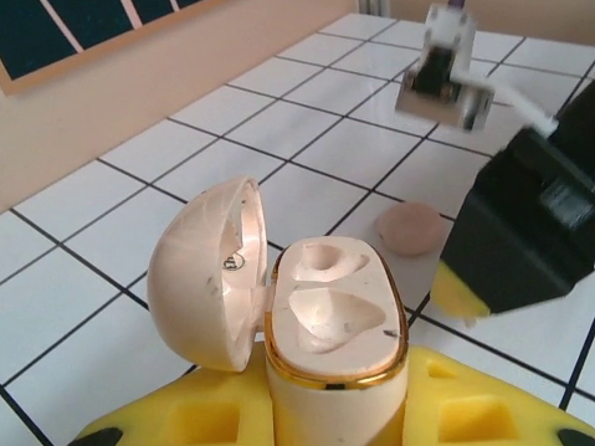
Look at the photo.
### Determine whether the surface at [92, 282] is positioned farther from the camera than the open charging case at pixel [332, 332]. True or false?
true

